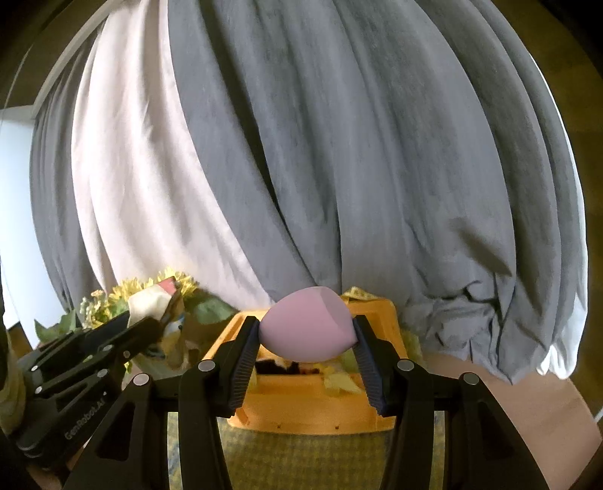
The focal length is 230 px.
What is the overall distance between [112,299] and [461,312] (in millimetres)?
683

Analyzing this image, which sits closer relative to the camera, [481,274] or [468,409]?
[468,409]

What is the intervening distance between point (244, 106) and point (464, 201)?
0.387m

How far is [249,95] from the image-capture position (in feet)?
1.030

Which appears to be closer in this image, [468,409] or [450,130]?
[468,409]

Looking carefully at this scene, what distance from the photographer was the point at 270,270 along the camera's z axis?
0.432m

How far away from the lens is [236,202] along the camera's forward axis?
38.8cm

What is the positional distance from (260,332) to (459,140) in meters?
0.343

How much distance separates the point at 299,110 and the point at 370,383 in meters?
0.387

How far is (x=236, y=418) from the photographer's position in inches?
12.62

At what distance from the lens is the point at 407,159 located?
1.152 ft

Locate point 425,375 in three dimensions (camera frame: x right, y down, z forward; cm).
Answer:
(4.1, 4.0, 6.4)

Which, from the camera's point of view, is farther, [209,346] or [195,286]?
[209,346]

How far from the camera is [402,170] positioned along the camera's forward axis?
0.369 meters

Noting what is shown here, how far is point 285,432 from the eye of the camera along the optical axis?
297mm

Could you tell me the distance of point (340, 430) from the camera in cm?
28.4

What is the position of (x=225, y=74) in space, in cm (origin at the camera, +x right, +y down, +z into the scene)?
(-14.0, -32.3, 29.4)
